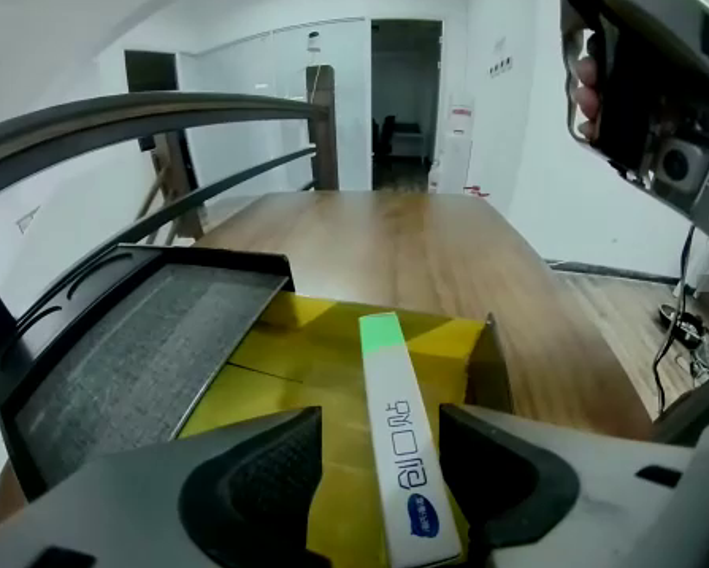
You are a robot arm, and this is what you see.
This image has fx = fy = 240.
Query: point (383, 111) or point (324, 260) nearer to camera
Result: point (324, 260)
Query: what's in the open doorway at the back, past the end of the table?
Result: a dim room with a desk
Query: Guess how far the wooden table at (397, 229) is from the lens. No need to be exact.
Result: approx. 433 mm
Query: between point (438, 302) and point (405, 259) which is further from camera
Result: point (405, 259)
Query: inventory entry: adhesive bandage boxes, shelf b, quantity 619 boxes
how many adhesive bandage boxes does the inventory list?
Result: 619 boxes
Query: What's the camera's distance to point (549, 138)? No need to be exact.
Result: approx. 1269 mm
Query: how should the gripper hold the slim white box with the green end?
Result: gently by its sides, so it doesn't get crushed
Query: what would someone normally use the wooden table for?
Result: it's used for putting things on, like when working or eating.
